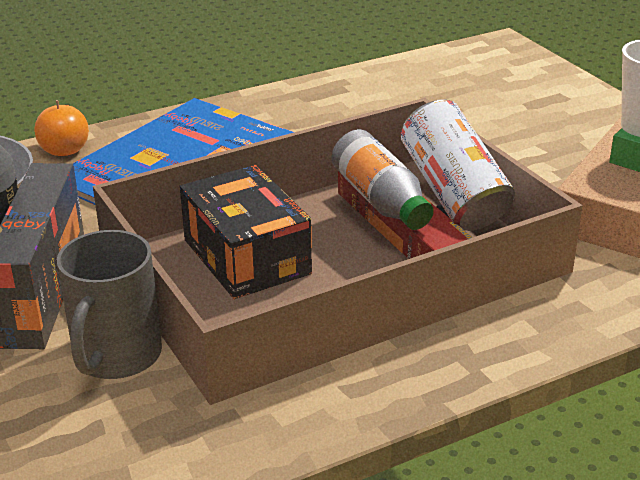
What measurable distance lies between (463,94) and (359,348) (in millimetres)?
526

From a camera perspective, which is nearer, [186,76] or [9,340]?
[9,340]

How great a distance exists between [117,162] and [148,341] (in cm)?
34.7

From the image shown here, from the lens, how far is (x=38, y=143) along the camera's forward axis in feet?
4.033

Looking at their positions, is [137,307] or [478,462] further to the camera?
[478,462]

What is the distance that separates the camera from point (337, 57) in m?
3.359

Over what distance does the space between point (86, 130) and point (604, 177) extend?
57.0 cm

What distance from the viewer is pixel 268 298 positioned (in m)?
1.005

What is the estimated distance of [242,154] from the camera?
43.23 inches

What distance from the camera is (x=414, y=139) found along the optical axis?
1069 mm

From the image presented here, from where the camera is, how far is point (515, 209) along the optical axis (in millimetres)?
1085

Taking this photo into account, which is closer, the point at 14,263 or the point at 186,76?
the point at 14,263

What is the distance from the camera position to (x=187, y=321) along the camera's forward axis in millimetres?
878

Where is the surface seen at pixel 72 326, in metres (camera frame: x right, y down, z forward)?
(-0.194, 0.068, 0.851)

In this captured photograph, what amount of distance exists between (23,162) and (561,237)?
22.75 inches

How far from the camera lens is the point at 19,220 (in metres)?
0.957

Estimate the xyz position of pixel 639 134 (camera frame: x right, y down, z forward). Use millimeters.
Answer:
(321, -106, 1090)
